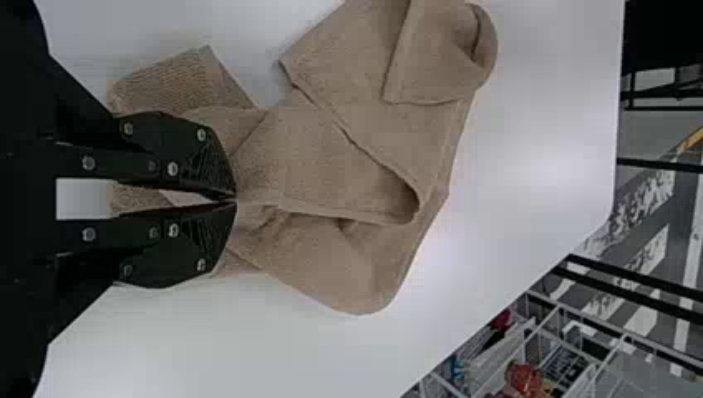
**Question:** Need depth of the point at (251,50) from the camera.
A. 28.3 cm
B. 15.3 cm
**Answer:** A

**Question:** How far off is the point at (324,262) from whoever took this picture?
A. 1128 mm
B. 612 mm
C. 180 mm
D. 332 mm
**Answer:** D

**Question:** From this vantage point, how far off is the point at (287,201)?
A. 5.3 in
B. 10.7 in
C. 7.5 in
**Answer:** B

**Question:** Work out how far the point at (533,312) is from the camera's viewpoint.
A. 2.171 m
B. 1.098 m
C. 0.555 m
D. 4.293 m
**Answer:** A

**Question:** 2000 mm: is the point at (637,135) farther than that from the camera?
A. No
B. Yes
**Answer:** B

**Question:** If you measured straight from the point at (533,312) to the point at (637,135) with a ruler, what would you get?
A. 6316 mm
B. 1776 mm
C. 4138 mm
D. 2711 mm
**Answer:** B

